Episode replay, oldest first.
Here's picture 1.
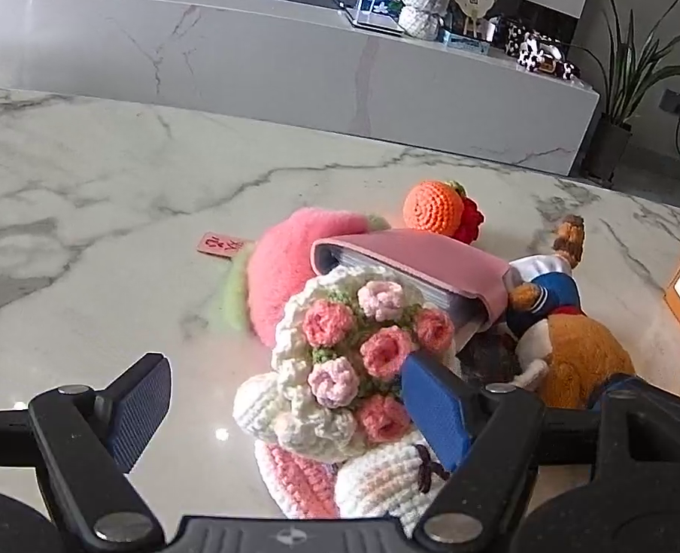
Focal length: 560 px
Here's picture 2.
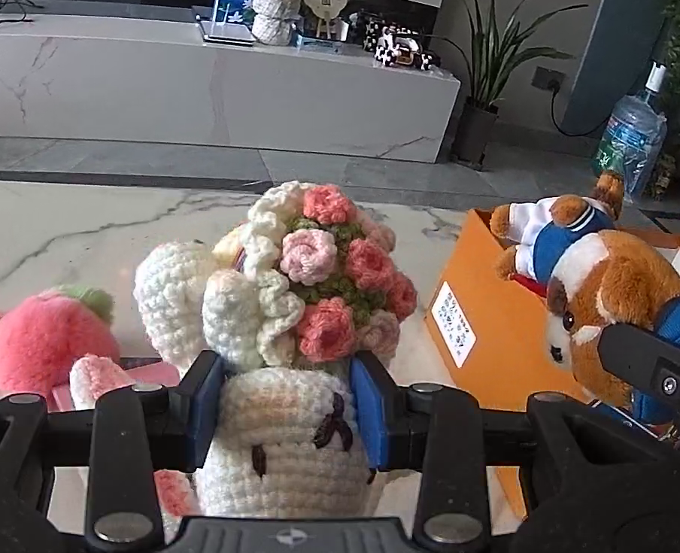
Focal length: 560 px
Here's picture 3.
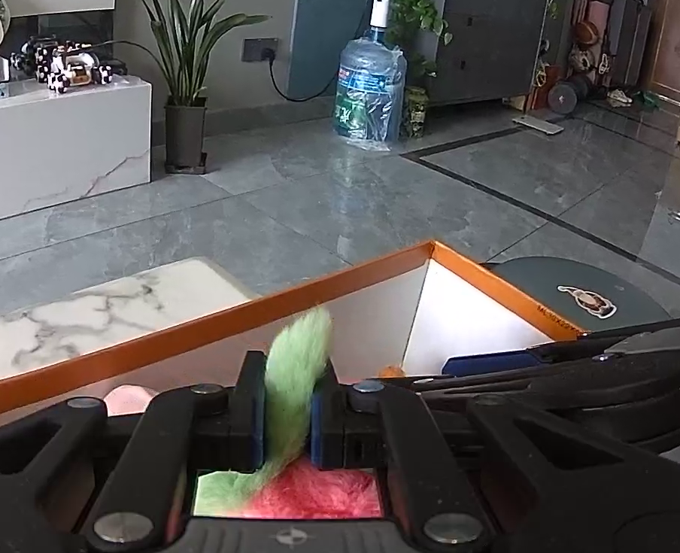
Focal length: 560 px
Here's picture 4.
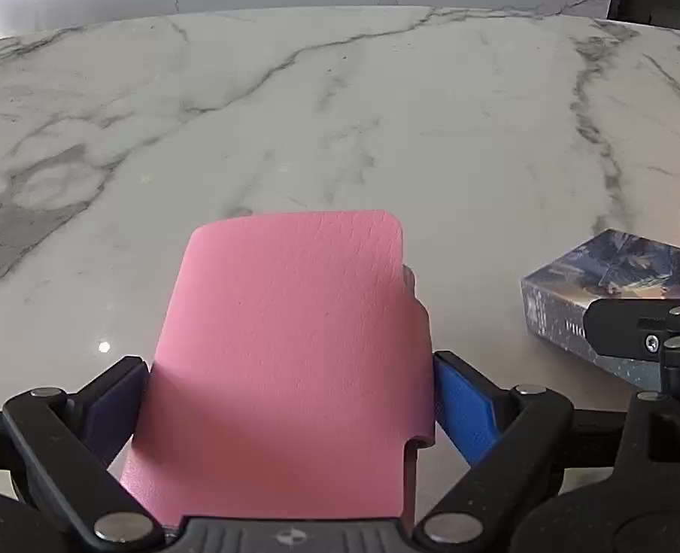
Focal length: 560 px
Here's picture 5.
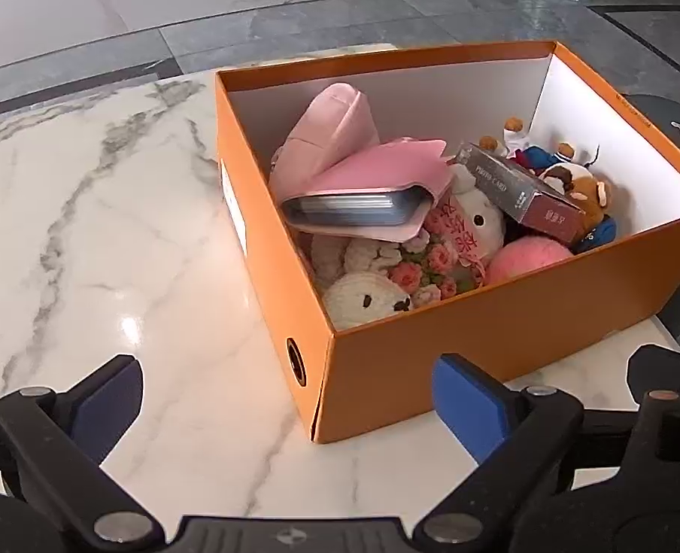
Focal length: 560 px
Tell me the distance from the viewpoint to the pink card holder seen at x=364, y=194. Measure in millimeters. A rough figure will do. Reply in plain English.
Maybe 280 millimeters.

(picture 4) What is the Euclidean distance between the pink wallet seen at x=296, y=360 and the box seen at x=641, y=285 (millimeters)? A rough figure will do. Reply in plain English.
They're about 132 millimeters apart.

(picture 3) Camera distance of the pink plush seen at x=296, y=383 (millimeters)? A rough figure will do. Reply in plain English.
Roughly 117 millimeters from the viewpoint.

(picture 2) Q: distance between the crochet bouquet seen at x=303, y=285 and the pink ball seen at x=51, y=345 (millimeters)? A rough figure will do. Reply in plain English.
About 224 millimeters, straight-line.

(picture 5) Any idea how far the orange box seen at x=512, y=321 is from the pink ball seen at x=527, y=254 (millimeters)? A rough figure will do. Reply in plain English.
I get 77 millimeters.

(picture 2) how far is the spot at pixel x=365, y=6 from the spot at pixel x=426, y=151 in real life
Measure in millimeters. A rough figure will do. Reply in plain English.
That's roughly 537 millimeters.

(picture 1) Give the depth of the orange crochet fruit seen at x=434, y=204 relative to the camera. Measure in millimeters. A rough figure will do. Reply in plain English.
Its depth is about 380 millimeters.

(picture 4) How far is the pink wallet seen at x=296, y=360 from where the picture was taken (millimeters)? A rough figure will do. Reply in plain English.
The depth is 136 millimeters.

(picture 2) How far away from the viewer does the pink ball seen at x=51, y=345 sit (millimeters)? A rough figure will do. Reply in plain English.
Maybe 297 millimeters.

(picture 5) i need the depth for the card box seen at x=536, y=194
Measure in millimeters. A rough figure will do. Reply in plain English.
About 330 millimeters from the camera.

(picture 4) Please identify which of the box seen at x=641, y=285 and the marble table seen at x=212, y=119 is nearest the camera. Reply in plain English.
The box, I think.

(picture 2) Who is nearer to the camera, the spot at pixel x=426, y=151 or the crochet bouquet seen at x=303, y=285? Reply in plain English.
The crochet bouquet seen at x=303, y=285, by the look of it.

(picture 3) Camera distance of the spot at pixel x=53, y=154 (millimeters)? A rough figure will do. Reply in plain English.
It's about 1317 millimeters away.

